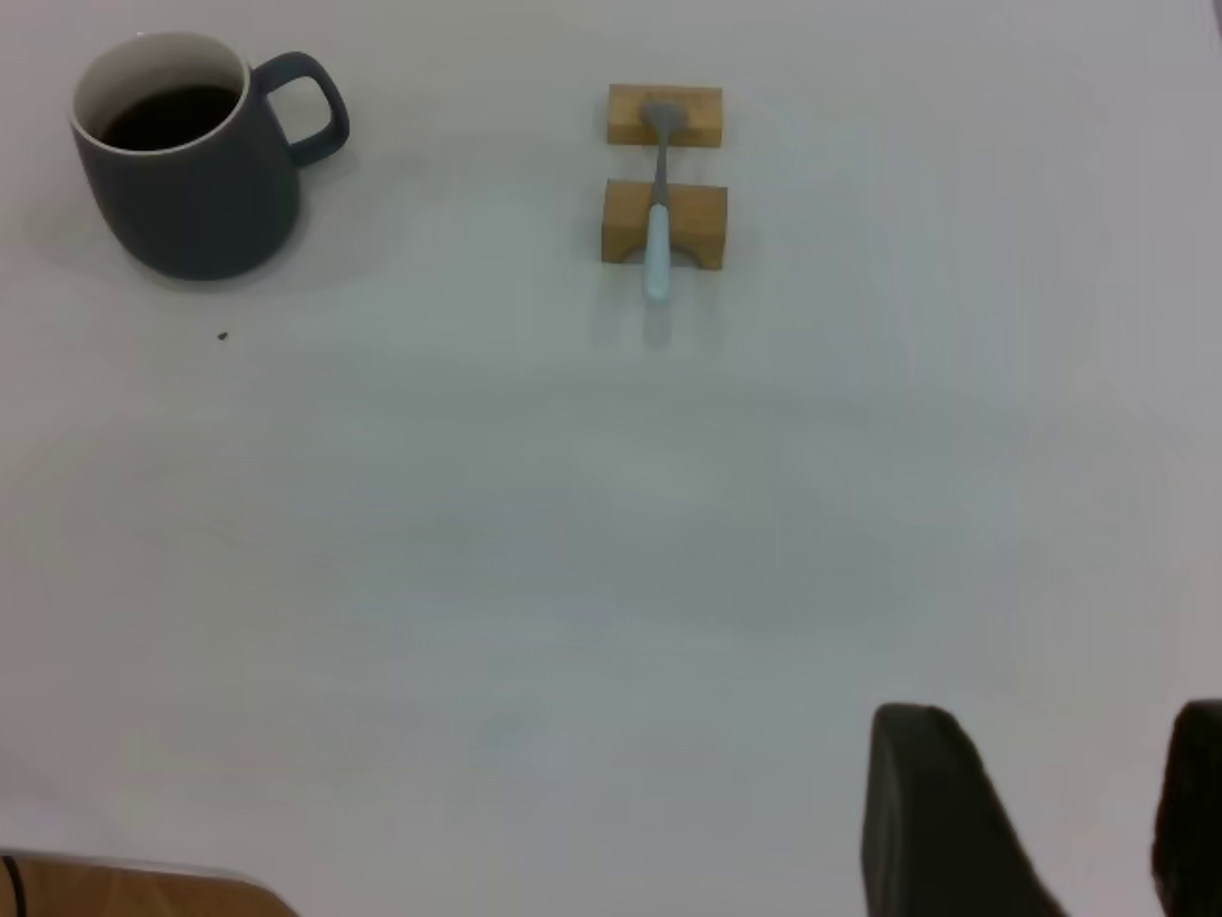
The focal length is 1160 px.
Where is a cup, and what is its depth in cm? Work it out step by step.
Pixel: (191, 184)
Edges: (181, 280), (223, 44)
Size in pixels = √((223 − 181)² + (280 − 44)²) = 240 px
Actual size ≈ 11.2 cm
Distance = focal length × actual size ÷ size in pixels = 1160 × 11.2 ÷ 240 = 54.1 cm
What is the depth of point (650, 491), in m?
0.52
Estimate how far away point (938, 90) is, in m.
0.65
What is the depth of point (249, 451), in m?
0.53
